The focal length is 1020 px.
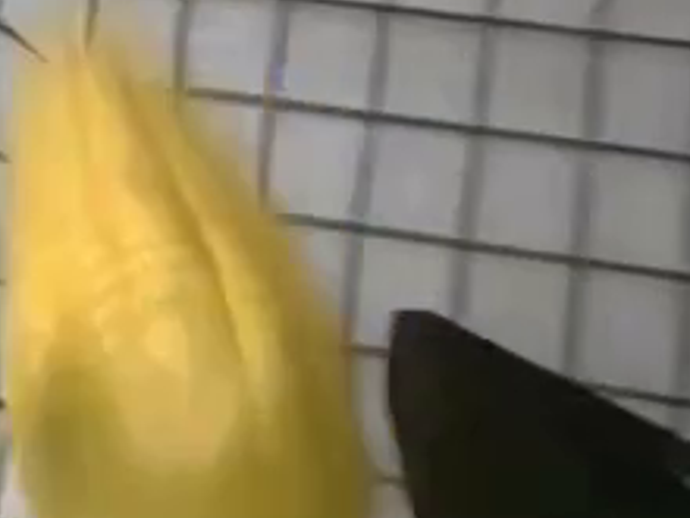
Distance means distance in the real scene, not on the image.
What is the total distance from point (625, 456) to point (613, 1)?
218mm

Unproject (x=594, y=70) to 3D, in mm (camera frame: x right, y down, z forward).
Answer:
(60, -48, 273)

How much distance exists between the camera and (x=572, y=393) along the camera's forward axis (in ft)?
0.297

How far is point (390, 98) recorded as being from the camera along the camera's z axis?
0.876 feet

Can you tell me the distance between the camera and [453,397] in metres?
0.094

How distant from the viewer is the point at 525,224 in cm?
26.5

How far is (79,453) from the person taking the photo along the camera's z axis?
14.6 cm

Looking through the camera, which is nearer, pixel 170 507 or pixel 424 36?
pixel 170 507

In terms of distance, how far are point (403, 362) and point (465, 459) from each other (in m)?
0.016

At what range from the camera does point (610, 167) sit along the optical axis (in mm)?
269

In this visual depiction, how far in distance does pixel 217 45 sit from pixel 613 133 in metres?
0.100

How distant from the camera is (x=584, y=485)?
7.6 cm

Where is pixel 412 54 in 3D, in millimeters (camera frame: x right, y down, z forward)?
(16, -53, 270)

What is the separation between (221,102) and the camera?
26.3 centimetres

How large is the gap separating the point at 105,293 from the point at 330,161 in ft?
0.402

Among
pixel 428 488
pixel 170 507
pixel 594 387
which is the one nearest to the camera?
pixel 428 488

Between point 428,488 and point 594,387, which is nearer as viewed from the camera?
point 428,488

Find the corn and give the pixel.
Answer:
[164,365]
